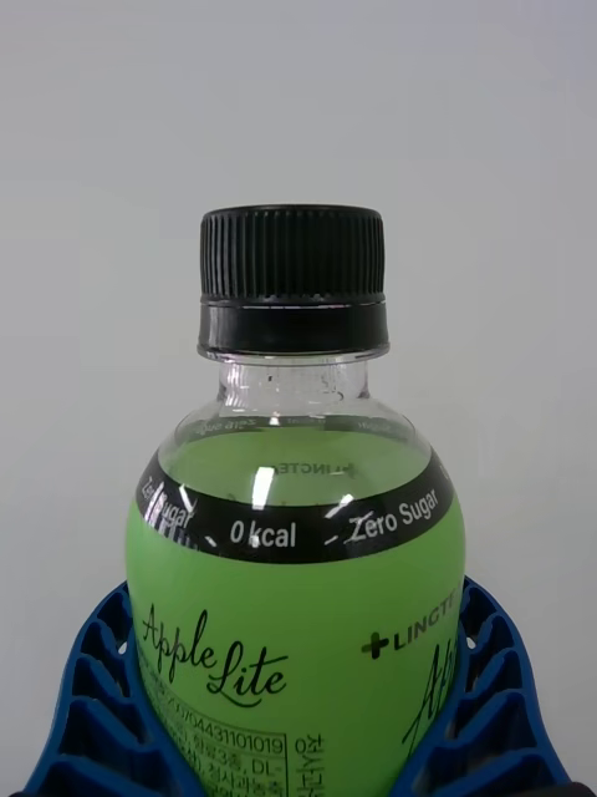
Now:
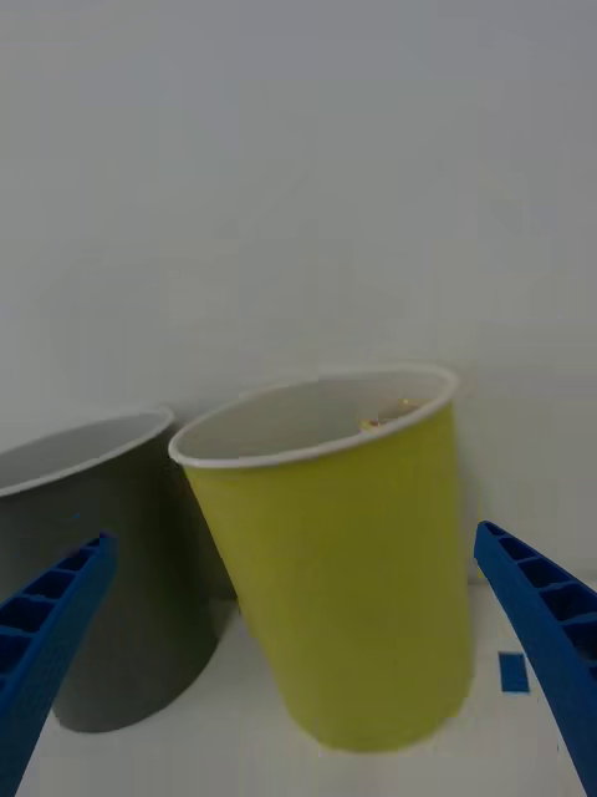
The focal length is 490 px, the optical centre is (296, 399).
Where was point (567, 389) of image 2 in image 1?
out of view
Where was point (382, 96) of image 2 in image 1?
out of view
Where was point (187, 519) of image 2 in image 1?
out of view
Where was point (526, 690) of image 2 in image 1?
out of view
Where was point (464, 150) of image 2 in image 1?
out of view
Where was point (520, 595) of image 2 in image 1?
on the gripper
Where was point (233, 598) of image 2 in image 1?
out of view
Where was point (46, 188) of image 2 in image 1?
[28, 406]
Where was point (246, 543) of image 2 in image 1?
out of view
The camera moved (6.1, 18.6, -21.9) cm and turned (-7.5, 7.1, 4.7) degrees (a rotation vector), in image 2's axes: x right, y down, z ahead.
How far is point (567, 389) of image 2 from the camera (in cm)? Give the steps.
Match in image 1: out of view, so can't triangulate
Depth by eye ~ 40.0 cm
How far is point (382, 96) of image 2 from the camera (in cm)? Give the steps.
Match in image 1: out of view, so can't triangulate
Depth by eye ~ 37.3 cm
